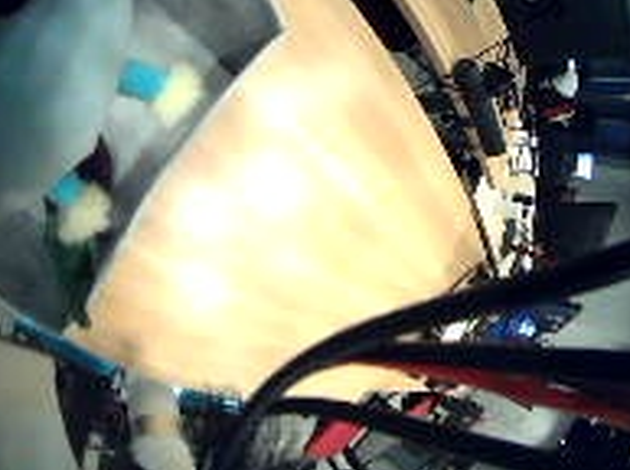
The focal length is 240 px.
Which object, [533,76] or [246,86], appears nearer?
[246,86]

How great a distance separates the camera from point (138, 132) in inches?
9.30

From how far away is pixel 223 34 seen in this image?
7.67 inches

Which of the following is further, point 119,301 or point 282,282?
point 282,282

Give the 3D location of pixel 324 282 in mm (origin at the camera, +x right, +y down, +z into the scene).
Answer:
(18, 91, 471)

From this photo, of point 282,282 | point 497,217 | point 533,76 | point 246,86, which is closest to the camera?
point 246,86

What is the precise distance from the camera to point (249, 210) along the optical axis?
35.3cm

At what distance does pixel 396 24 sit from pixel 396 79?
429 millimetres

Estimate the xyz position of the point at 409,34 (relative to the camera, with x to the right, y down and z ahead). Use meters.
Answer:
(0.336, -0.676, 0.615)

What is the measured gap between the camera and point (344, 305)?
1.710ft

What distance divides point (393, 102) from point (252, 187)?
331mm

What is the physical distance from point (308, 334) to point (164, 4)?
0.591 metres

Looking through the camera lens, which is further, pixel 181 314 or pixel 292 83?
pixel 181 314

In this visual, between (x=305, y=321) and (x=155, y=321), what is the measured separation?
0.872ft

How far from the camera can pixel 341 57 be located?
0.341 meters

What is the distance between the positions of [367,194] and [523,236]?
160.1 centimetres

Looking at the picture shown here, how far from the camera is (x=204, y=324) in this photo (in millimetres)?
371

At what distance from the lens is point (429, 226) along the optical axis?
2.011ft

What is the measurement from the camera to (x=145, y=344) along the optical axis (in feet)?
1.075

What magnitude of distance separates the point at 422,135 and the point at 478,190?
19.27 inches

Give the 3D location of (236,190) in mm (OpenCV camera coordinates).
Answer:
(-112, -59, 334)

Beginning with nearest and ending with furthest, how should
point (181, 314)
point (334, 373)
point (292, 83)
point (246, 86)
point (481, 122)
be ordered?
point (246, 86)
point (292, 83)
point (181, 314)
point (481, 122)
point (334, 373)

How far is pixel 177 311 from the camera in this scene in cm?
34.1
